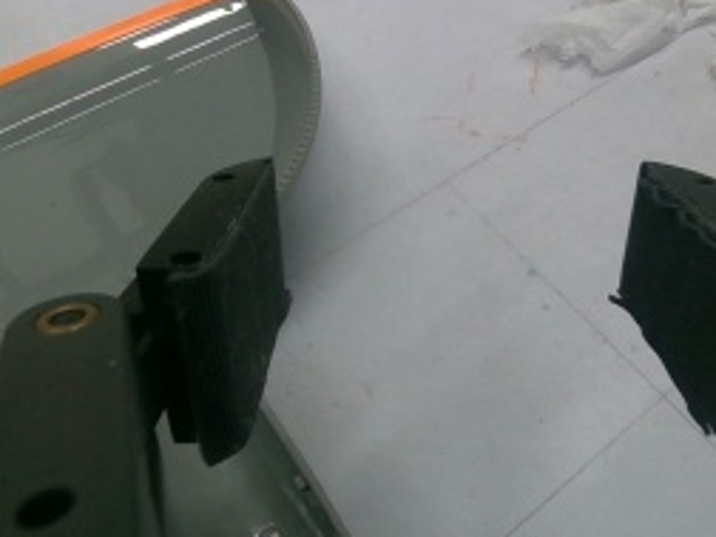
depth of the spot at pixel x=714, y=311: 8 centimeters
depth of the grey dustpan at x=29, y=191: 21 centimeters
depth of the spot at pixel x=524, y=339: 17 centimeters
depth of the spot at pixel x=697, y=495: 14 centimeters
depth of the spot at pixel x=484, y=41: 23 centimeters
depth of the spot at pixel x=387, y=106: 22 centimeters
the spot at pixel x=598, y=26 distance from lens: 23 centimeters
